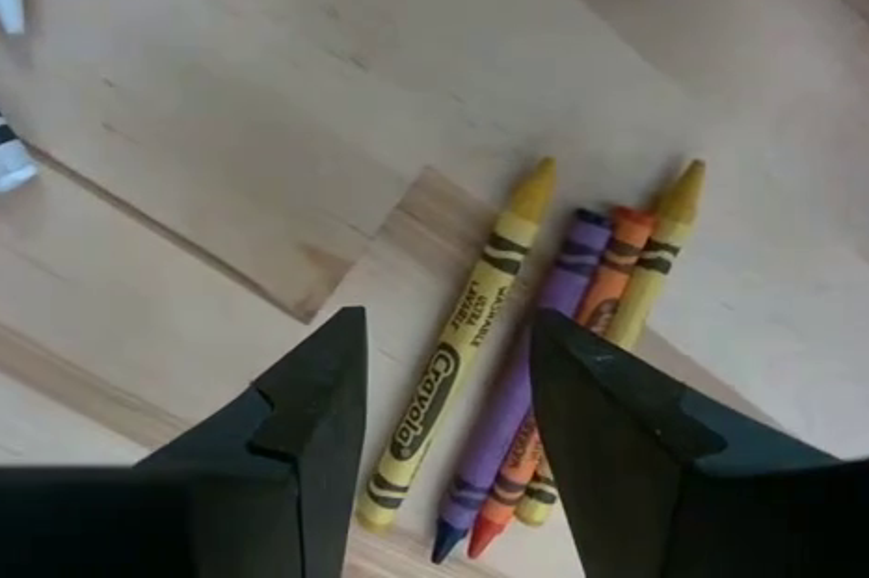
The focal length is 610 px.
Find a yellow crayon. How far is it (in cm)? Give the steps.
Position in the image: (495, 270)
Endpoints: (367, 527), (551, 160)
Size in the image = √((551 - 367)² + (527 - 160)²) = 411 px
Real size ≈ 9.3 cm
Distance = focal length · real size / size in the image = 610 · 9.3 / 411 = 13.8 cm
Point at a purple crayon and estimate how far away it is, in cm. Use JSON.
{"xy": [587, 236], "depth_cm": 12.8}
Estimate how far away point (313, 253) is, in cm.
12.7
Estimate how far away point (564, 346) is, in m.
0.09
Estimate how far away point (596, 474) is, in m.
0.08
